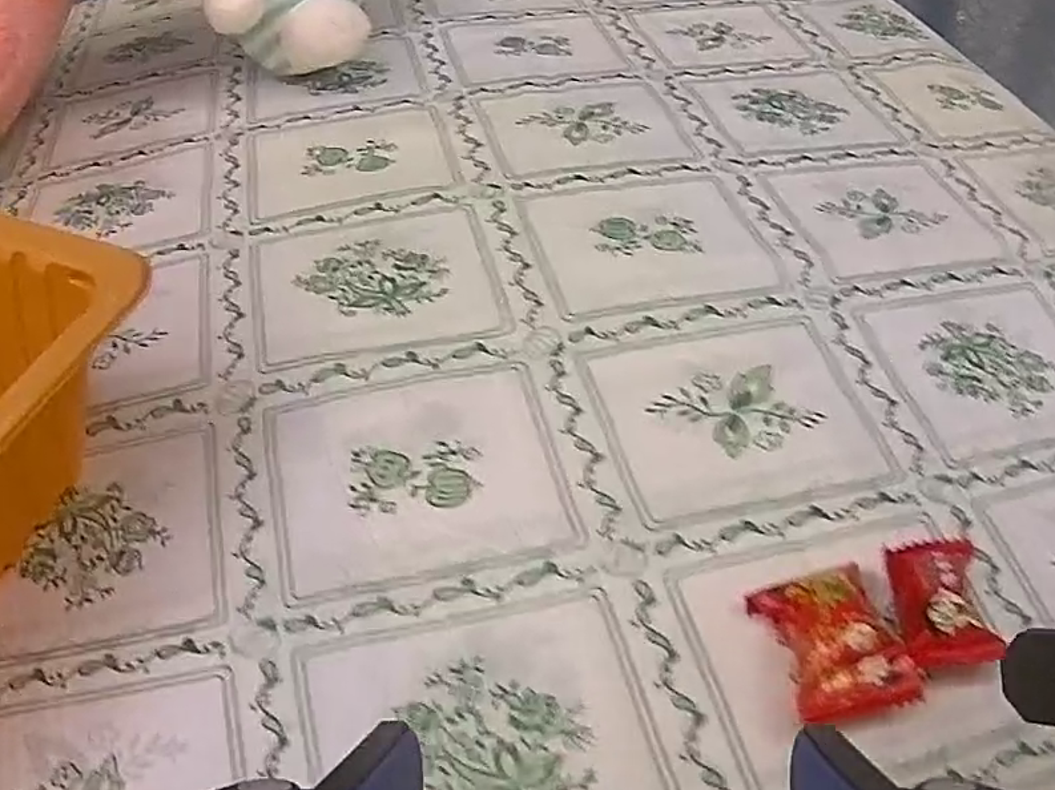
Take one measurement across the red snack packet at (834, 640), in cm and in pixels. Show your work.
True size ~ 3.9 cm
Endpoints: (803, 577), (870, 713)
Size in pixels = sqrt((870 - 803)**2 + (713 - 577)**2) = 152 px
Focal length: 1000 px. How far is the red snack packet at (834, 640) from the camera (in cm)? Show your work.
Depth = focal length * true size / size in pixels = 1000 * 3.9 / 152 = 25.7 cm
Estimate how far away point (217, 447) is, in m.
0.285
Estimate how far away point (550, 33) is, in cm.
47.2
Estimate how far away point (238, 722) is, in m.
0.231
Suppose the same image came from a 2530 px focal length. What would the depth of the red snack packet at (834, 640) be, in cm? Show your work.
Depth = focal length * true size / size in pixels = 2530 * 3.9 / 152 = 64.9 cm
